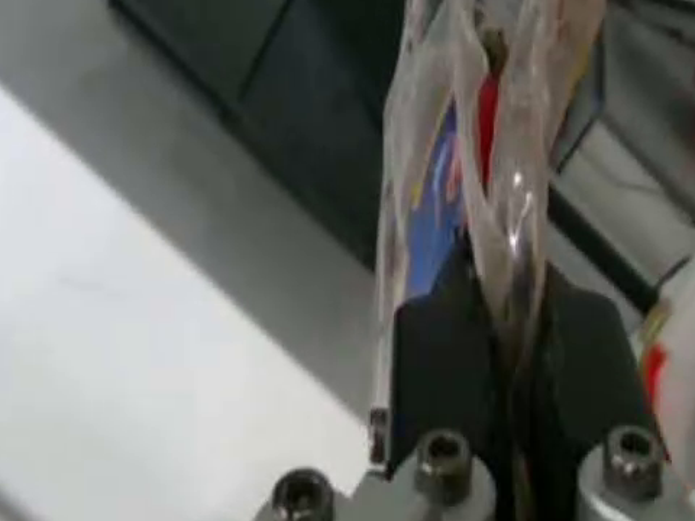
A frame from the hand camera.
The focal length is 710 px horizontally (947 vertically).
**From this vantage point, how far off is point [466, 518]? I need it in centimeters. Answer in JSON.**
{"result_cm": 8.6}

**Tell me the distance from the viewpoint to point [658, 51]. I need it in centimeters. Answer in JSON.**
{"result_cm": 275.8}

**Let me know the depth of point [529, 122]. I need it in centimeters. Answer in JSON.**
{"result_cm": 12.8}

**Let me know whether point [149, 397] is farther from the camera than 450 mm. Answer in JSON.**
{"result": true}

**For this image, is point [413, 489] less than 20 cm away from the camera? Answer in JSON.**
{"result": true}

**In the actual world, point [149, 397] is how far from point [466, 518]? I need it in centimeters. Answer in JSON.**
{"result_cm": 98.3}

